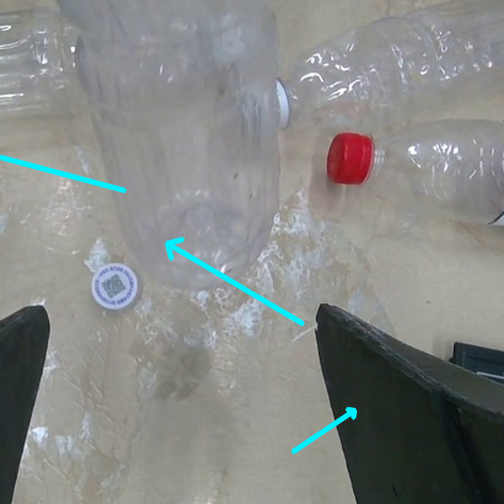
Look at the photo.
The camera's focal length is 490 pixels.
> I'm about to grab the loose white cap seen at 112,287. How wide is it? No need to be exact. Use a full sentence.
The physical width of the loose white cap seen at 112,287 comes out to 0.03m.
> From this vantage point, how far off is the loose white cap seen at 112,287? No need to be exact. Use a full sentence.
The depth of the loose white cap seen at 112,287 is 0.30m.
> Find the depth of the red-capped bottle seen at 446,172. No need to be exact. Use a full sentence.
The red-capped bottle seen at 446,172 lies at roughly 0.29m from the camera.
